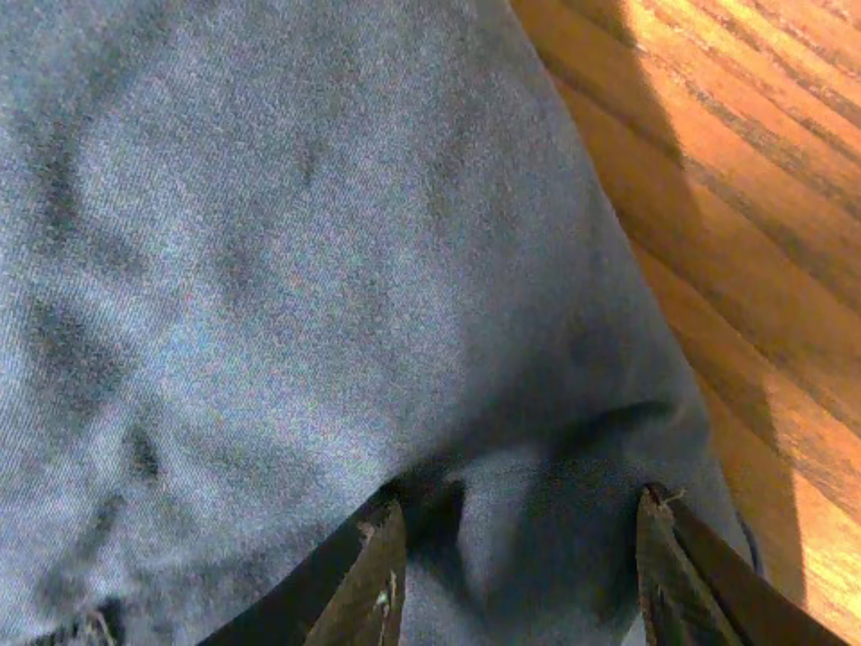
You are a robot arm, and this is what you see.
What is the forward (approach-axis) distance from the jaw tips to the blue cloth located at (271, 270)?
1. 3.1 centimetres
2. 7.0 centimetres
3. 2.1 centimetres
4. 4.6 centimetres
1
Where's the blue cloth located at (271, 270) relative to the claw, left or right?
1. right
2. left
2
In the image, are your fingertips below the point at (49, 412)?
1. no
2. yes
2
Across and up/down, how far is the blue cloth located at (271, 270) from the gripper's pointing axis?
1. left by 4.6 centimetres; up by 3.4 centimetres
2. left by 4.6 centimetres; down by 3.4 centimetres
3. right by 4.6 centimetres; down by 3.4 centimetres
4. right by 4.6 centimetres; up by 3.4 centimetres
1
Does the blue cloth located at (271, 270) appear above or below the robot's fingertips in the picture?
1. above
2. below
1
